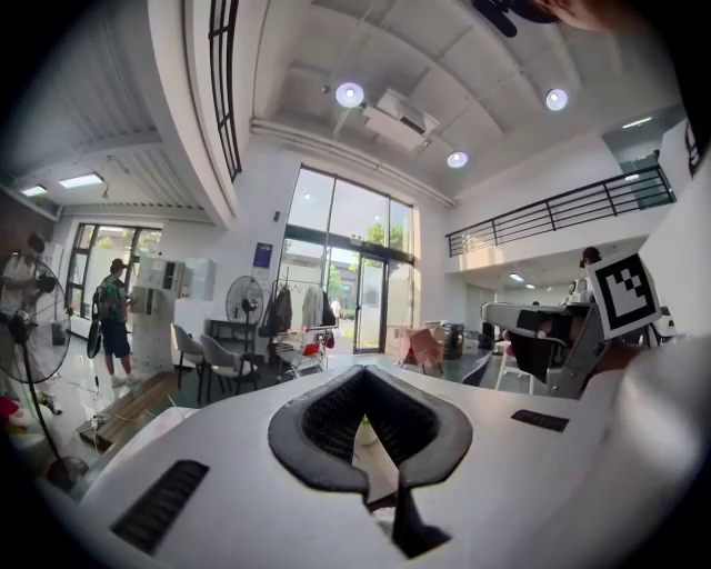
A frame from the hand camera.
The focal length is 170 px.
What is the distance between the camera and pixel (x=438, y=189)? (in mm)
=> 5256 millimeters
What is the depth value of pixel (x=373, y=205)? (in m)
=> 4.520 meters
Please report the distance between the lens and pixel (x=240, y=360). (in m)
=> 1.230 meters
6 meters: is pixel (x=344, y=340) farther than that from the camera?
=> no
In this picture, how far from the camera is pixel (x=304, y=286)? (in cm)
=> 340.5 centimeters
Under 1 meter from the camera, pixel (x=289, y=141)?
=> no
